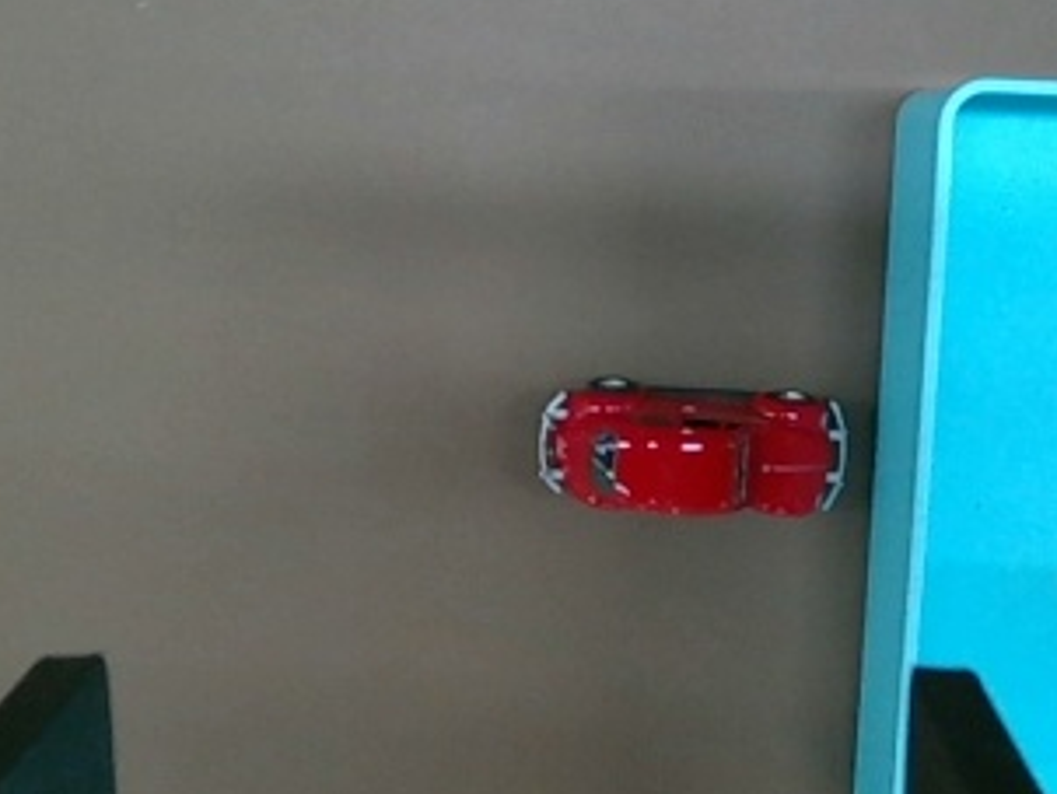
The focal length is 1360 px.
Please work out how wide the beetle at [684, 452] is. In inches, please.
I'd put it at 1.9 in.

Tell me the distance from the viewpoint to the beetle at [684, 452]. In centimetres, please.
The camera is 48.4 cm from the beetle at [684, 452].

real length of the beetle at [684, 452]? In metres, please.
Looks like 0.115 m.

